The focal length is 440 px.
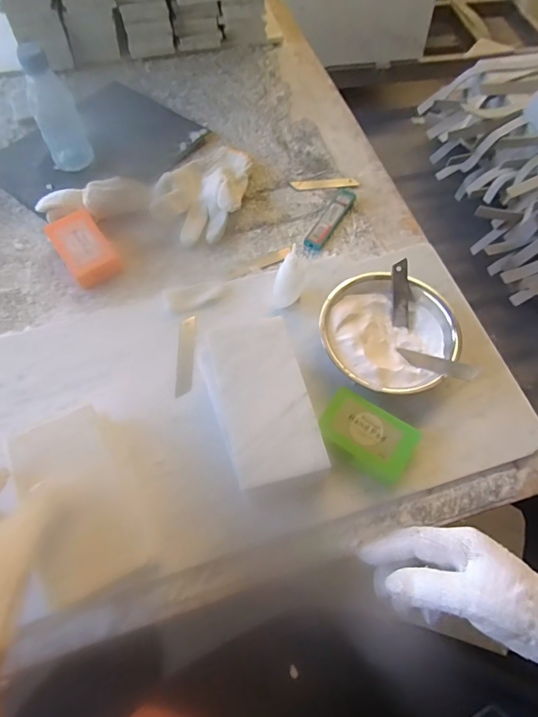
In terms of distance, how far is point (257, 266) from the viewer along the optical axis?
1.904 feet

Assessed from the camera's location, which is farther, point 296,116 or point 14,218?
point 296,116

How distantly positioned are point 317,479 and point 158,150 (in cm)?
53.5

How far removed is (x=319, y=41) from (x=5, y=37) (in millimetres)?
1355

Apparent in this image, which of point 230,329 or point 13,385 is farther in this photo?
point 13,385

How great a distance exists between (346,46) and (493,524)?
1.821m

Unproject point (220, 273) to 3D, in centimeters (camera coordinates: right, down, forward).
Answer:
(-6.4, -11.0, 56.8)

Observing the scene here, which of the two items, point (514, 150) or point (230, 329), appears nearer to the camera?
point (230, 329)

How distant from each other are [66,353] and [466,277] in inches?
59.66

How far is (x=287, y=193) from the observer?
643mm

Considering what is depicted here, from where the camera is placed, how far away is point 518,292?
1.539m

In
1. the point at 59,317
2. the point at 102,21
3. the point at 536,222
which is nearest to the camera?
the point at 59,317

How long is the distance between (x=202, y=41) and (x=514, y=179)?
3.942 ft

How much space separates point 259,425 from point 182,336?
0.577 ft

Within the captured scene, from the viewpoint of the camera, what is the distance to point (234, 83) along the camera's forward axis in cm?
75.4

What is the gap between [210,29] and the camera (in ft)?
2.510

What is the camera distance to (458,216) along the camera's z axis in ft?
5.992

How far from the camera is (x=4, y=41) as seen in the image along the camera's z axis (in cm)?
75.1

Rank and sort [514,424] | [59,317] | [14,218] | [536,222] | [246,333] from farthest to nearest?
[536,222], [14,218], [59,317], [514,424], [246,333]

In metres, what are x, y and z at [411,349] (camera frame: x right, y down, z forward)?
(0.162, -0.011, 0.497)

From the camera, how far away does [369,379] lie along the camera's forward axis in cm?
46.0

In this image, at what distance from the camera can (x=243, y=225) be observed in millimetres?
605

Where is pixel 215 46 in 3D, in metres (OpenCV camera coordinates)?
(-0.097, -0.562, 0.786)
